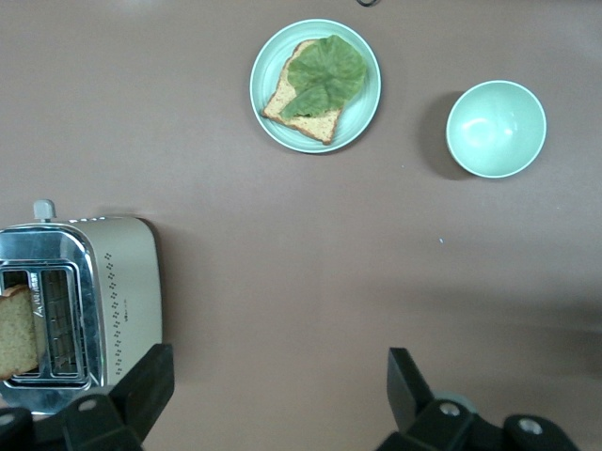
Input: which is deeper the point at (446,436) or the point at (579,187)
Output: The point at (579,187)
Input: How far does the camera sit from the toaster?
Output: 45.6cm
